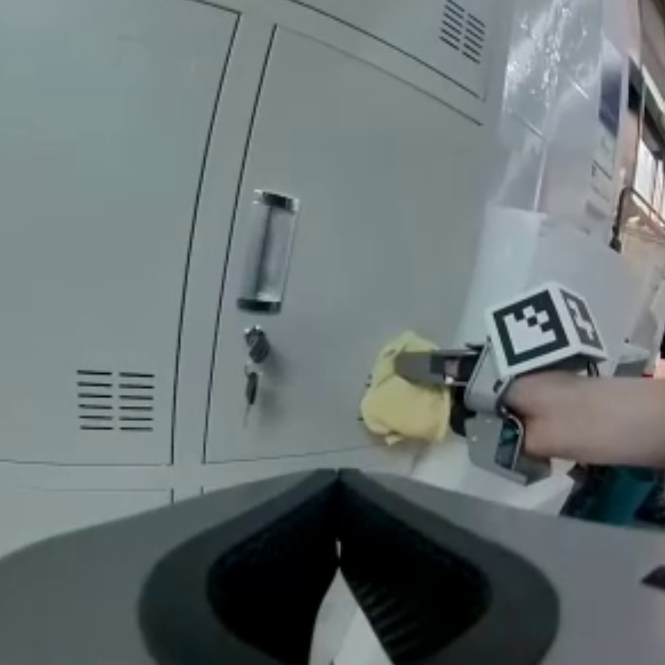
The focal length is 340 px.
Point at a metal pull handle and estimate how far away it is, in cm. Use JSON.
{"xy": [273, 213], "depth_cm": 29.4}
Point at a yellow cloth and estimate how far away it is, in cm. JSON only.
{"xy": [401, 412], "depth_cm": 35.6}
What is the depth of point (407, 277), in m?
0.376
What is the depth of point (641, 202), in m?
1.416
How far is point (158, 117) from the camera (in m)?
0.233
